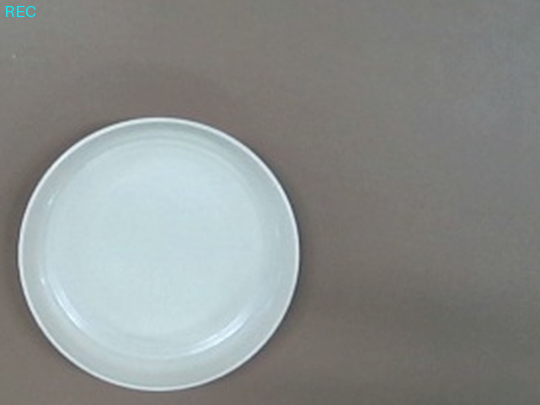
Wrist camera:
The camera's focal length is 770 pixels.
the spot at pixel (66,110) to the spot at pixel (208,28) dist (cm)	11
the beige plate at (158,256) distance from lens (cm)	56
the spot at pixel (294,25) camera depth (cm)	55
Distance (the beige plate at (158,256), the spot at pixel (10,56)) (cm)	18
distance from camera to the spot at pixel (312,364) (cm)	59
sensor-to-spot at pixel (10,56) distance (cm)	53
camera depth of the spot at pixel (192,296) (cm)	57
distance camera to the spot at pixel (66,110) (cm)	54
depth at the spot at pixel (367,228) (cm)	58
